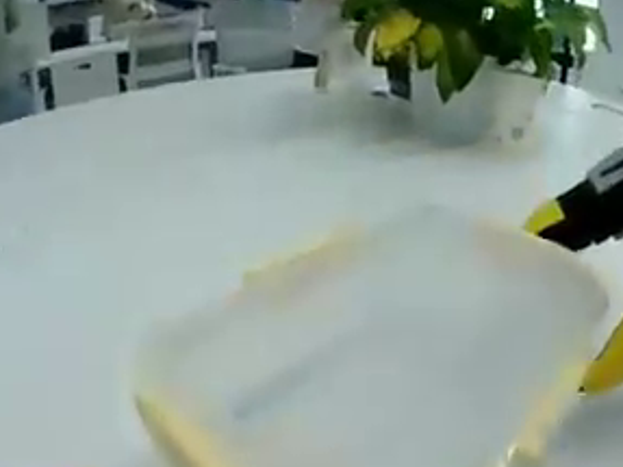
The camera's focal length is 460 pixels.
1. From where this photo was taken, how far away is the spot at pixel (539, 70)?
53.5 centimetres, roughly.
2. Quick check: how far is the spot at pixel (55, 98) from the spot at pixel (539, 70)?
Roughly 276.2 centimetres in a straight line.
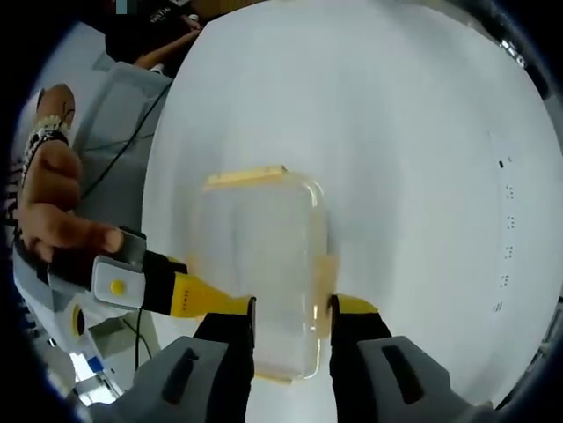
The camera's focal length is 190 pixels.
3. From where this photo was taken, how far away is the spot at pixel (330, 256)?
18.2 centimetres, roughly.
4. Quick check: how far is the spot at pixel (209, 95) from the spot at pixel (343, 63)?
Roughly 21.1 centimetres in a straight line.
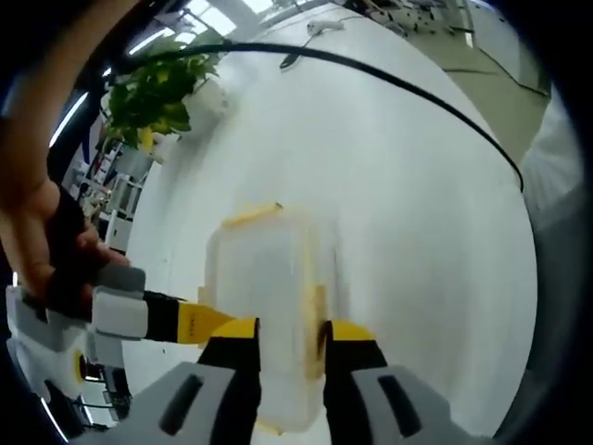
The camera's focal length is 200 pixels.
5. From where this photo was taken, how far away is the spot at pixel (406, 174)?
16.6 centimetres, roughly.
6. Quick check: how far is the spot at pixel (170, 353) from the spot at pixel (273, 346)?
Roughly 29.7 centimetres in a straight line.
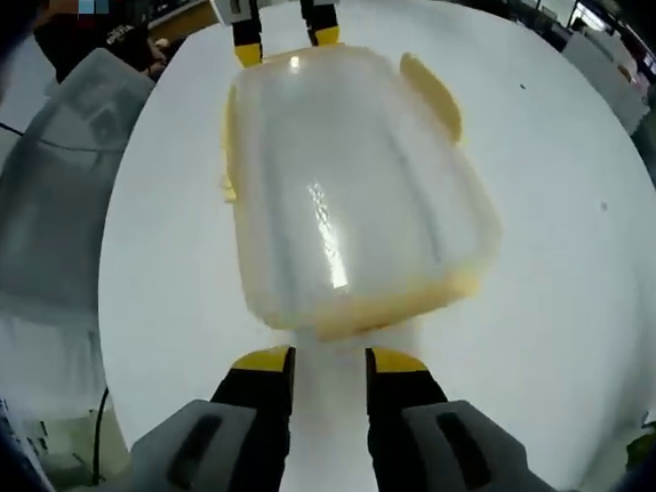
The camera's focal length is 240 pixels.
7. From where this photo was taken, how far away is the spot at pixel (164, 376)?
13.8 centimetres, roughly.
8. Quick check: how far is the spot at pixel (164, 376) from the spot at pixel (266, 267)?
Roughly 12.7 centimetres in a straight line.
